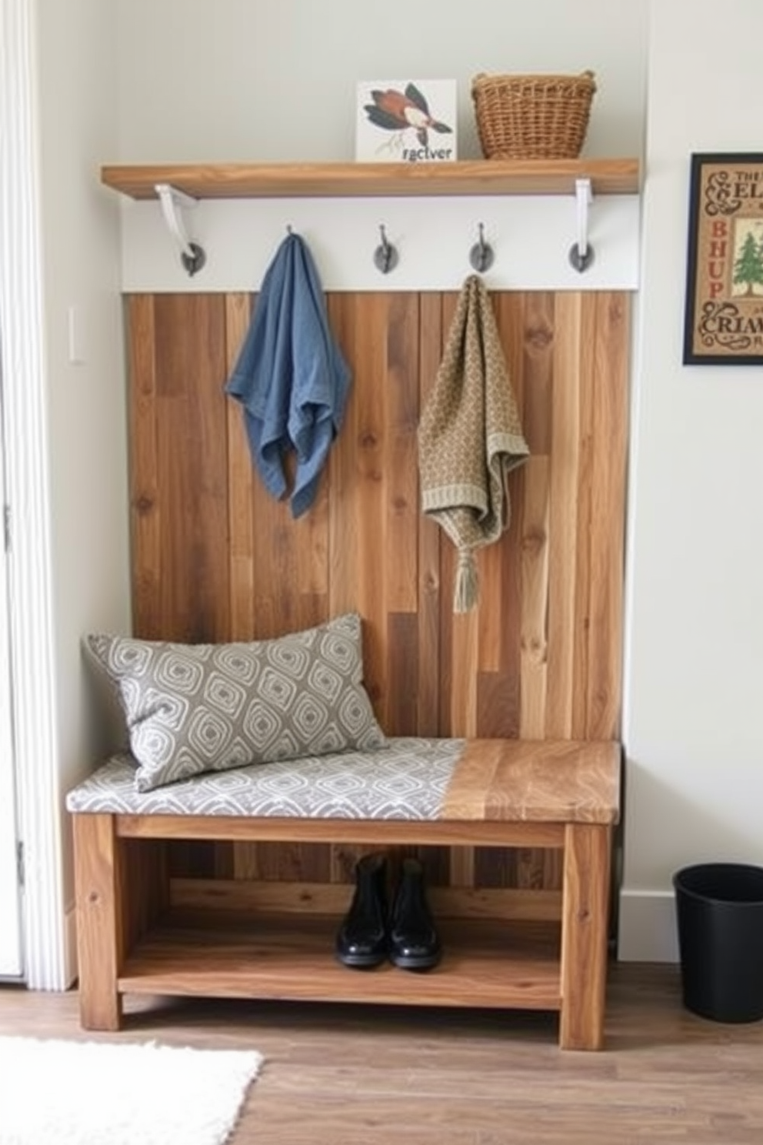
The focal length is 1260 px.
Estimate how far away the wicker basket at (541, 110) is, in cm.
266.0
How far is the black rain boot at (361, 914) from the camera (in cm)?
277.1
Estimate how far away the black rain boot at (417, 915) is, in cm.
272.3
